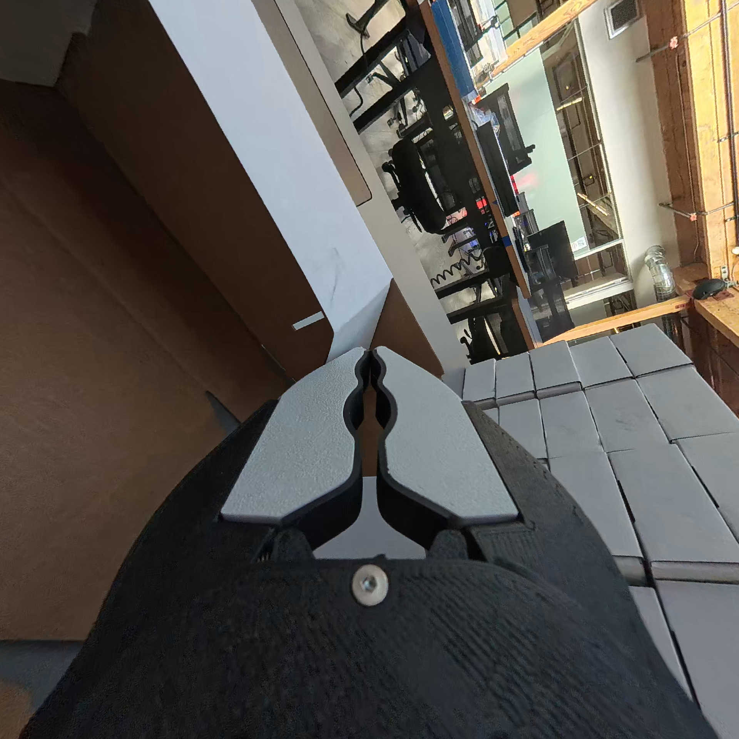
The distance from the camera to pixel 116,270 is 14 cm.
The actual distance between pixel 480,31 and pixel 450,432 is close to 405 cm.
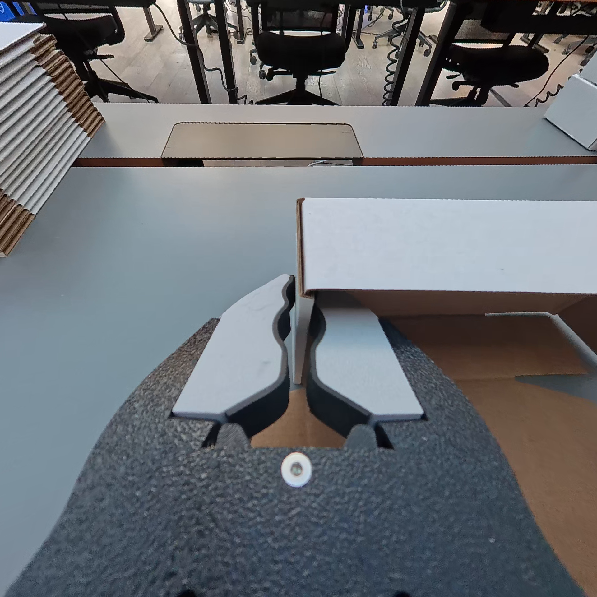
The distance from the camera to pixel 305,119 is 38 cm.
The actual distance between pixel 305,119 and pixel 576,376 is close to 42 cm.
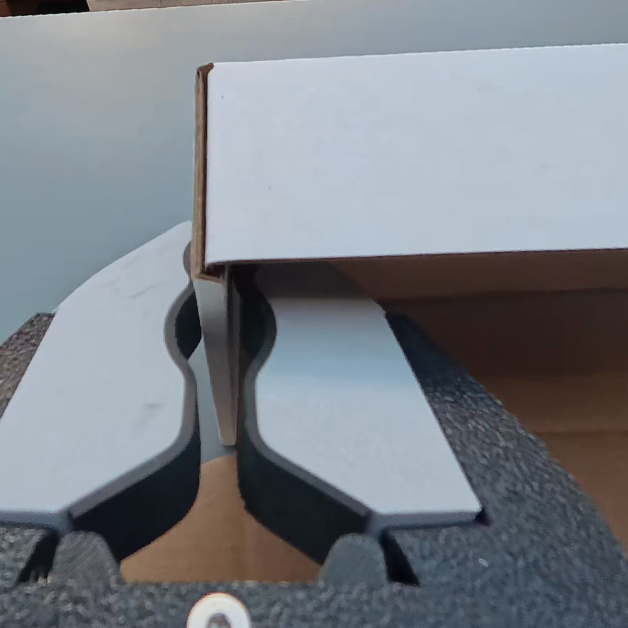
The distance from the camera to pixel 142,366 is 8 cm.
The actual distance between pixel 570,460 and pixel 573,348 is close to 4 cm.
